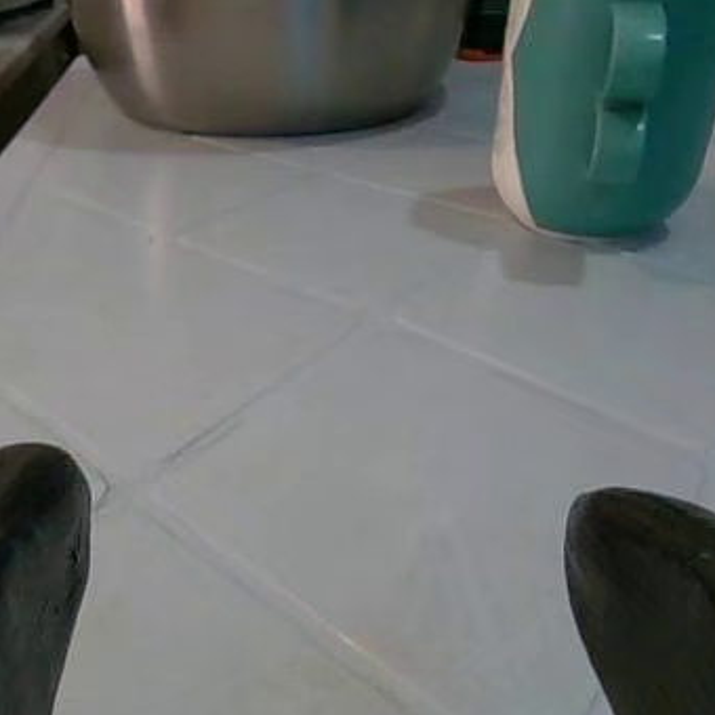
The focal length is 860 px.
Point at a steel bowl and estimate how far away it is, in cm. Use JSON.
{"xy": [209, 38], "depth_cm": 42.9}
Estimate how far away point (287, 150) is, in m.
0.443
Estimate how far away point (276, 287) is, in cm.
30.0
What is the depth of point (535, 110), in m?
0.305
